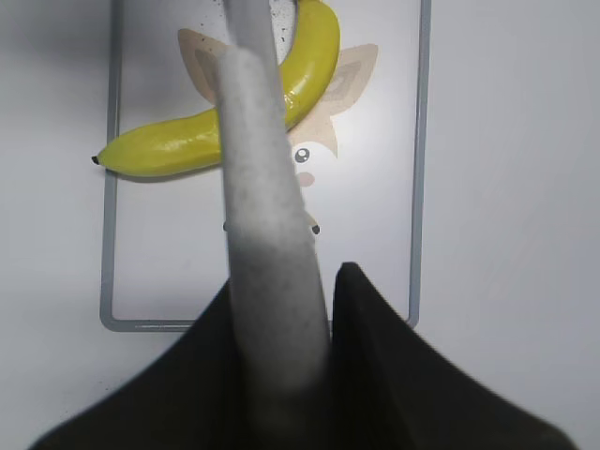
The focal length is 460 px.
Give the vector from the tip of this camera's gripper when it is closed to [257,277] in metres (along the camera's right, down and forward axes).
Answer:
(-0.007, -0.012, -0.033)

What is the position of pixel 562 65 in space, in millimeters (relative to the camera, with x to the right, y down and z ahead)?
(190, -104, 337)

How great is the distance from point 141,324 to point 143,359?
26 millimetres

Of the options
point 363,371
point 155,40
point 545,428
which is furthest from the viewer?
point 155,40

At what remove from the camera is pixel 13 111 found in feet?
1.016

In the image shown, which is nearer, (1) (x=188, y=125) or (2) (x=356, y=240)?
(1) (x=188, y=125)

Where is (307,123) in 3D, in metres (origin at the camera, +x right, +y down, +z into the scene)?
(0.004, -0.059, 0.323)

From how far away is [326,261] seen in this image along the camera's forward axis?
326mm

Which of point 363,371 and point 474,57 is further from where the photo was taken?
point 474,57

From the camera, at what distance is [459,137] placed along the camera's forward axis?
0.333 meters

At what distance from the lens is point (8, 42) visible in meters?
0.308

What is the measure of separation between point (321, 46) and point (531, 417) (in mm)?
272

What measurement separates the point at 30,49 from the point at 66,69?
0.026 m

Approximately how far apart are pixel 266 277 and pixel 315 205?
23.8 cm

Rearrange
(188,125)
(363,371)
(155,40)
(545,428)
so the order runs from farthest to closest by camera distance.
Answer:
1. (155,40)
2. (188,125)
3. (363,371)
4. (545,428)

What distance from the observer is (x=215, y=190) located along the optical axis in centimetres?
31.9

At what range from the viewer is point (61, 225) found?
314mm

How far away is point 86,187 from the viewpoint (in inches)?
12.40

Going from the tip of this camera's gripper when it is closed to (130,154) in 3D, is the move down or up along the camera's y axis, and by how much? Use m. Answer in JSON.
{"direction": "up", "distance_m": 0.059}

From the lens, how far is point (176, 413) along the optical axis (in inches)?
2.46

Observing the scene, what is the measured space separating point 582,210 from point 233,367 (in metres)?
0.342

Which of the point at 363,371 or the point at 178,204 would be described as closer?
the point at 363,371

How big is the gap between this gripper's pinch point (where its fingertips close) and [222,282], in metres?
0.208

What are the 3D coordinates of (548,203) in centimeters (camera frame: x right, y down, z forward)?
(18.2, -0.3, 34.2)

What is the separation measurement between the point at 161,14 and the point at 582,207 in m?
0.331

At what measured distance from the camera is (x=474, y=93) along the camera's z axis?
1.091 ft

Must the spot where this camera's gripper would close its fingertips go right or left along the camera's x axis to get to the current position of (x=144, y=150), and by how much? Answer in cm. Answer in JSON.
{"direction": "left", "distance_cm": 9.6}
